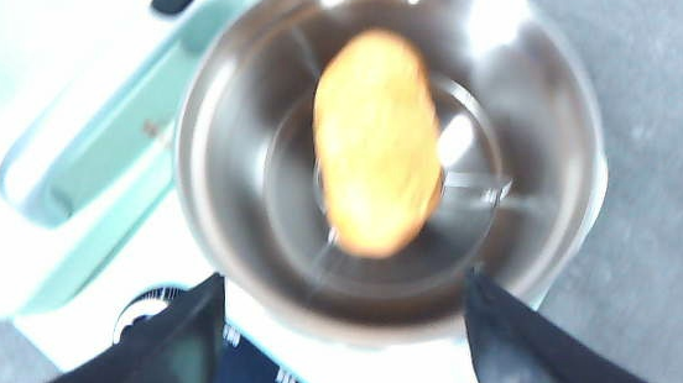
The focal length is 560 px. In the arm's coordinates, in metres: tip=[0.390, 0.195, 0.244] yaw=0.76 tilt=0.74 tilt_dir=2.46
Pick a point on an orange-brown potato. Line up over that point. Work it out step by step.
Orange-brown potato: at (374, 117)
Going straight down, the gripper lands at: (367, 318)
Offset right in the picture ≈ 0.004 m
Offset up in the picture ≈ 0.072 m
Picture right, in the arm's axes = (cos(yaw), sin(yaw)) = (cos(0.76), sin(0.76)) = (0.725, 0.689)
Picture up, in the arm's axes = (-sin(yaw), cos(yaw)) = (-0.689, 0.725)
Move = offset right × picture right + offset up × picture up = 0.004 × (0.725, 0.689) + 0.072 × (-0.689, 0.725) = (-0.047, 0.055) m
Target = tip + move = (0.390, 0.195) + (-0.047, 0.055) = (0.343, 0.250) m
Distance to move = √((-0.047)² + 0.055²) = 0.072 m
Lined up to begin with (within 0.02 m)? 0.072 ≥ 0.02, so no
